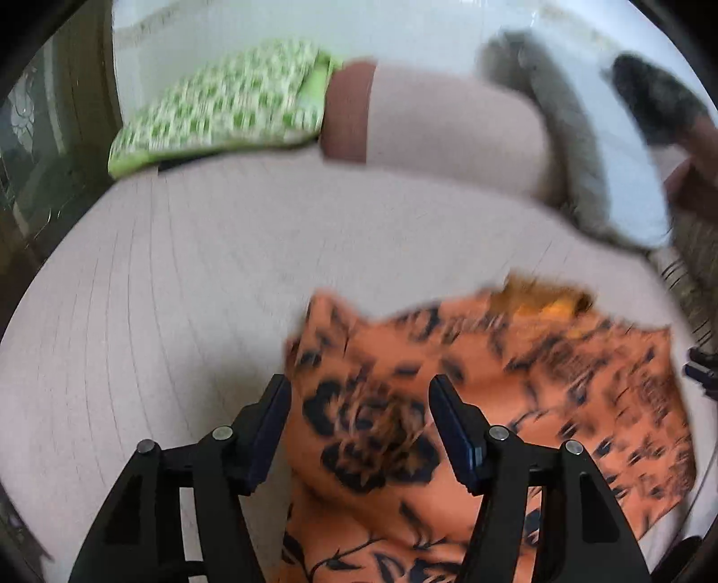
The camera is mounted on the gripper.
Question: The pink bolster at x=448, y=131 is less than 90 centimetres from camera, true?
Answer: Yes.

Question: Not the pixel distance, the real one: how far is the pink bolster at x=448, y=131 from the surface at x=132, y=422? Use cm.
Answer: 62.2 centimetres or so.

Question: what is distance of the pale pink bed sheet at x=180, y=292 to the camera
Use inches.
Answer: Somewhere near 8.8 inches.

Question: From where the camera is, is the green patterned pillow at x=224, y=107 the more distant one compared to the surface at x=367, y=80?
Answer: No.

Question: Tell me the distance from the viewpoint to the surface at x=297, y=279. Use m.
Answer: It's about 0.245 metres away.

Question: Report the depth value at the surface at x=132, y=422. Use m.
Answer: The depth is 0.140 metres.

